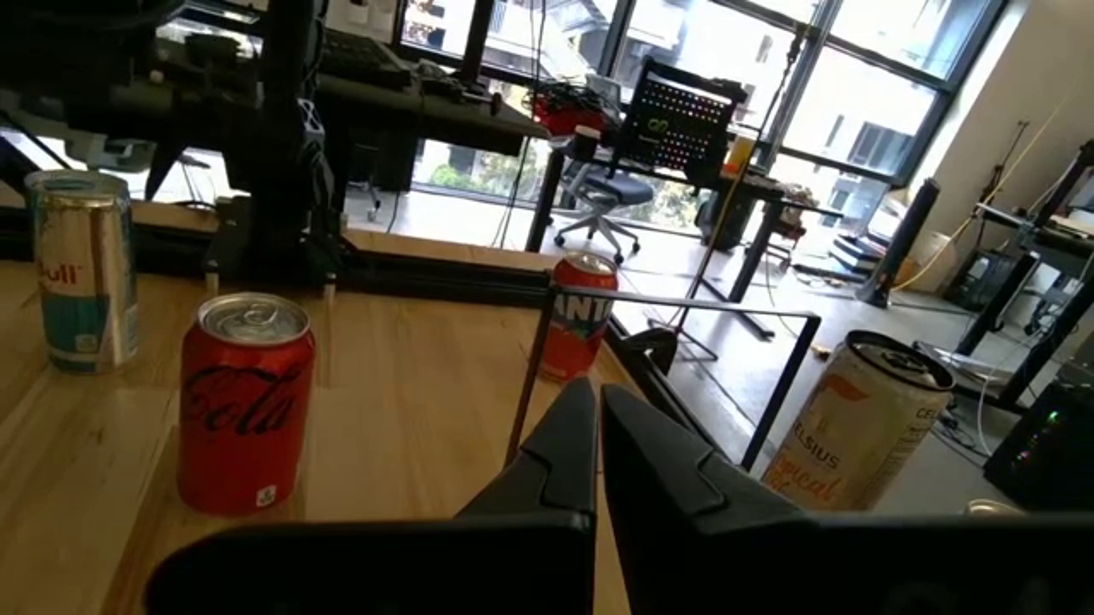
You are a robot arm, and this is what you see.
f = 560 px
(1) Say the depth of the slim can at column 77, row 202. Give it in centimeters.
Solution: 34.7 centimeters
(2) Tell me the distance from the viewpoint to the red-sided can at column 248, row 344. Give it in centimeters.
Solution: 28.1 centimeters
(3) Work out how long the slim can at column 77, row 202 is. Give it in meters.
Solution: 0.141 meters
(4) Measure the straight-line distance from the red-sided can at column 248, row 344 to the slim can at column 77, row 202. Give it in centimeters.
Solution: 18.2 centimeters
